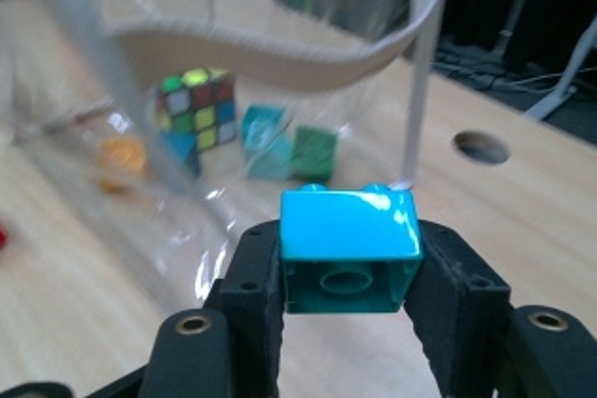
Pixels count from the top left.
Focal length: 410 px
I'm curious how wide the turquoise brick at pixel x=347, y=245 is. 2.8 centimetres.
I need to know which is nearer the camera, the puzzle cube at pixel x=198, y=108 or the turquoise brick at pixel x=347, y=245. The turquoise brick.
